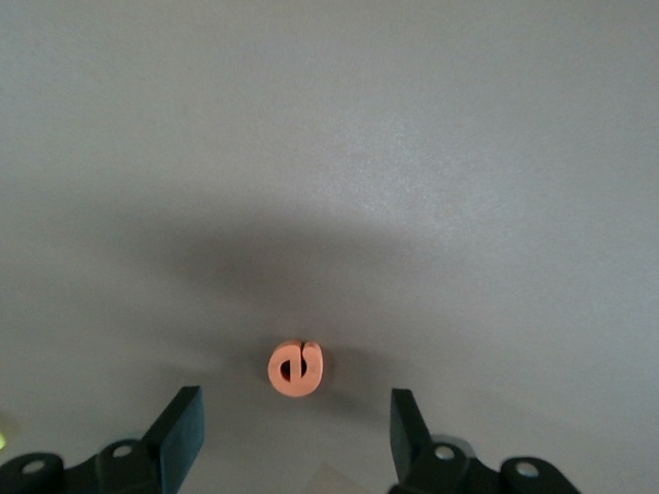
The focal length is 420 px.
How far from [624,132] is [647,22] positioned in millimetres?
49

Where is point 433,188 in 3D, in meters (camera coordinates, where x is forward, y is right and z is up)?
(0.197, 0.049, 0.027)

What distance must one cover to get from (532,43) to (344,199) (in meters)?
0.111

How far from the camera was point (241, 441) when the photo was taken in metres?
0.209

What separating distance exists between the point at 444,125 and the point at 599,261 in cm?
9.7

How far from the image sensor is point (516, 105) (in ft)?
0.636

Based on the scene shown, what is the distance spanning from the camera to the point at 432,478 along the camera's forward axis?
0.100 m

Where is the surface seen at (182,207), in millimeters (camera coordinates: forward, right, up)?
(201, -70, 19)

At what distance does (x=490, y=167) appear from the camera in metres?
0.196

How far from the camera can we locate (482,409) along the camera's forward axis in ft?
0.669

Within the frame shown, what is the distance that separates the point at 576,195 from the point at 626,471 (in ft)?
0.451

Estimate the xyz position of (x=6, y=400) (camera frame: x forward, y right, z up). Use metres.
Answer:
(0.211, -0.164, -0.078)

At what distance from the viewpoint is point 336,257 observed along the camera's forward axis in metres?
0.201

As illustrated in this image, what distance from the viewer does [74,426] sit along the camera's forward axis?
211 mm

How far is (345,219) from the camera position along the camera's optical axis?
0.655ft

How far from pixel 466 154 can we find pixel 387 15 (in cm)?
7.3

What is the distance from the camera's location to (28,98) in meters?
0.200

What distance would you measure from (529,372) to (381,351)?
7.2 centimetres
